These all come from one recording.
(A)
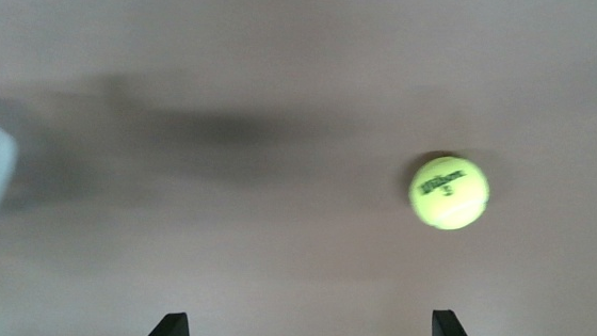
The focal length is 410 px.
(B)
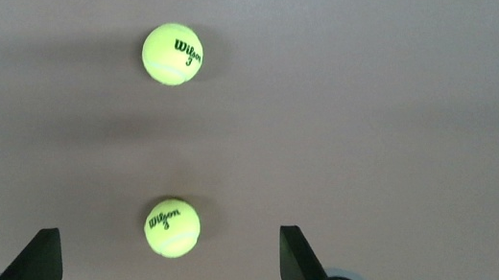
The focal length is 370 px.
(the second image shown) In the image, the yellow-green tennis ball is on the left.
